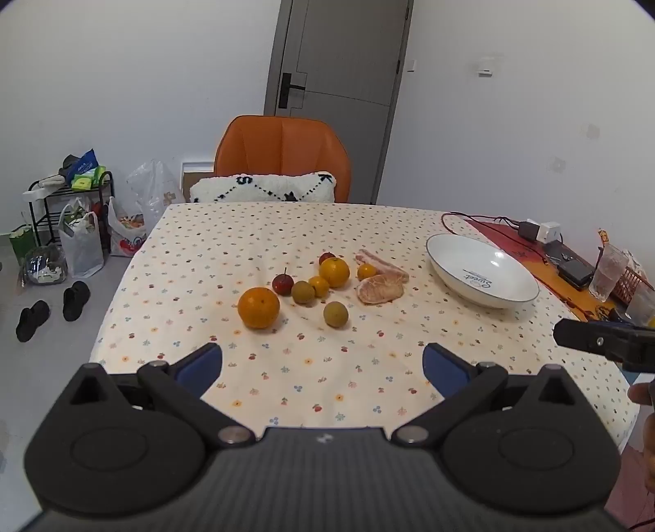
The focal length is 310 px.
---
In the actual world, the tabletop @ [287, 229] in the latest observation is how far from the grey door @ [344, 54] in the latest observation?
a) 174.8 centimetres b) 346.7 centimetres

a) 174.8 centimetres

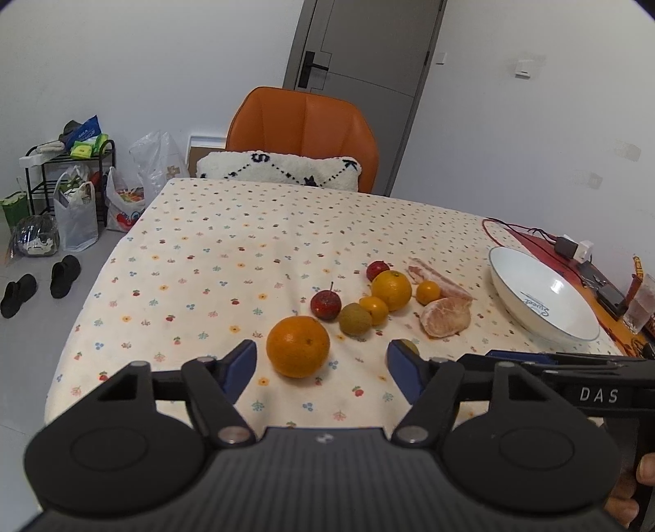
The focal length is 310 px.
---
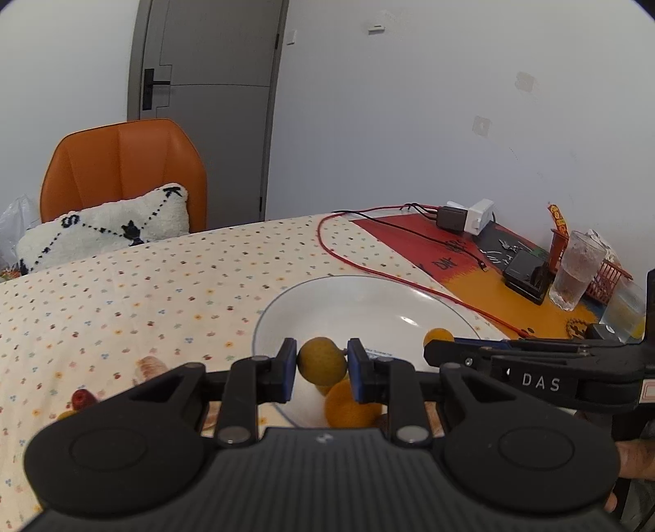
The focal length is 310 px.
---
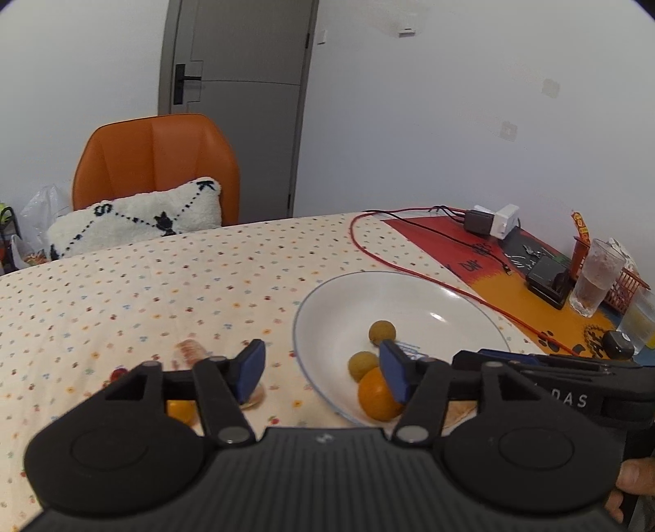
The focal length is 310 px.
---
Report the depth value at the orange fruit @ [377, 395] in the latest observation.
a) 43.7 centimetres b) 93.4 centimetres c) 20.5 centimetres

c) 20.5 centimetres

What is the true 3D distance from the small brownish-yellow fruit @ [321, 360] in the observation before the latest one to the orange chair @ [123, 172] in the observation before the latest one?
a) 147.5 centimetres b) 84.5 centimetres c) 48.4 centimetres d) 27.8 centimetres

b) 84.5 centimetres

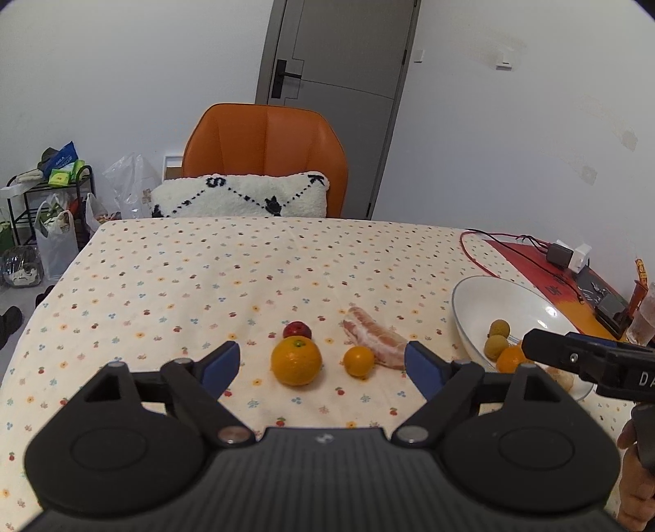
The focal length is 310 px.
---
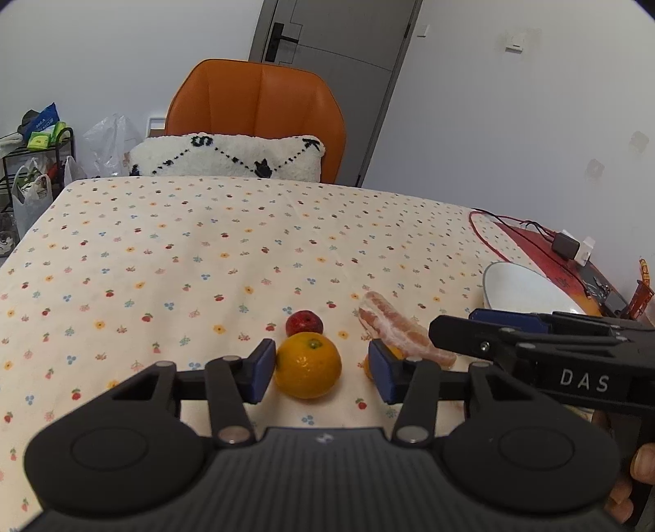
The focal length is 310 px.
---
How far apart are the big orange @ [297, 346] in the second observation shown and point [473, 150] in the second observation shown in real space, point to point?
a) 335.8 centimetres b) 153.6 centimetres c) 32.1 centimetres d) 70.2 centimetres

b) 153.6 centimetres

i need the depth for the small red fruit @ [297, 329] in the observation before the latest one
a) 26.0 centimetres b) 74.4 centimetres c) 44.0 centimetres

a) 26.0 centimetres

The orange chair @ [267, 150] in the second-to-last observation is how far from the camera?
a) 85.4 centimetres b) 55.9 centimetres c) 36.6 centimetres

a) 85.4 centimetres

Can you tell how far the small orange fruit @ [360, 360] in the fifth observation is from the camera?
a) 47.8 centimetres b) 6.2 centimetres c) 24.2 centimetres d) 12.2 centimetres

c) 24.2 centimetres

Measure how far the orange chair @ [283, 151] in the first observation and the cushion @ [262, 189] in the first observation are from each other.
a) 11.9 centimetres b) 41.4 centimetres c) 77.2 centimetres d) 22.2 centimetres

d) 22.2 centimetres

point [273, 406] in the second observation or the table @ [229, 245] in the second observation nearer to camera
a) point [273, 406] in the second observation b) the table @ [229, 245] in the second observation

a) point [273, 406] in the second observation

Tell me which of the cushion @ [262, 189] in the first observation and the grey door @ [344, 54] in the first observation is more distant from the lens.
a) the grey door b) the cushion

a) the grey door

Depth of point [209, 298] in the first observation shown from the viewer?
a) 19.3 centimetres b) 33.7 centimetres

b) 33.7 centimetres

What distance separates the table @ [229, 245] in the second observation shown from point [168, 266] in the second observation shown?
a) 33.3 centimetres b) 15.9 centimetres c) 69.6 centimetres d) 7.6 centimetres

d) 7.6 centimetres

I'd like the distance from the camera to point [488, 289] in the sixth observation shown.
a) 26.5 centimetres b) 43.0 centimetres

a) 26.5 centimetres

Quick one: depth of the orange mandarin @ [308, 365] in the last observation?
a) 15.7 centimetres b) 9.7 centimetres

a) 15.7 centimetres

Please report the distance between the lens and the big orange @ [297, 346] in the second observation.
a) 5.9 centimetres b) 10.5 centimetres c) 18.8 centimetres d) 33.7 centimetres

c) 18.8 centimetres

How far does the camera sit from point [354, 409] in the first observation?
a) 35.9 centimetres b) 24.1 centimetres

b) 24.1 centimetres

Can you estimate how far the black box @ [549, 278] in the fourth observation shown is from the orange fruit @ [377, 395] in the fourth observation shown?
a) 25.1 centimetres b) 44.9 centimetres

b) 44.9 centimetres

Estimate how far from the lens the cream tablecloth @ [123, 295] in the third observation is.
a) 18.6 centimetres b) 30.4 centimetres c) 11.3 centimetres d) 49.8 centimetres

b) 30.4 centimetres

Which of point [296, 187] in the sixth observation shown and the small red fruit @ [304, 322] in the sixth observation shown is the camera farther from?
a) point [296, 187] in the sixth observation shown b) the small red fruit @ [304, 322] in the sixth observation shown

a) point [296, 187] in the sixth observation shown

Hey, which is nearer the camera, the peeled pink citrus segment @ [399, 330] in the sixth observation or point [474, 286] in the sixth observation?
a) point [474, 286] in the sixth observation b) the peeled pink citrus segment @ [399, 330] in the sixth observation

b) the peeled pink citrus segment @ [399, 330] in the sixth observation

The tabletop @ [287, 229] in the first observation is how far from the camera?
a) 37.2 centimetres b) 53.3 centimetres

b) 53.3 centimetres

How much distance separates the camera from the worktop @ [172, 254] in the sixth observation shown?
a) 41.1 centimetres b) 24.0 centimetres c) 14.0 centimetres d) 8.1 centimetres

b) 24.0 centimetres

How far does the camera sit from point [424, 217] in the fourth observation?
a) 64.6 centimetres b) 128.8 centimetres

a) 64.6 centimetres

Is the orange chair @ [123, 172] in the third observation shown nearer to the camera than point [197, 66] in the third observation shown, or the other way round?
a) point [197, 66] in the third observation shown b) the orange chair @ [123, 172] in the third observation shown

b) the orange chair @ [123, 172] in the third observation shown

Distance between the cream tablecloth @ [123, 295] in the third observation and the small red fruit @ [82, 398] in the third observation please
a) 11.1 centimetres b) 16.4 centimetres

b) 16.4 centimetres

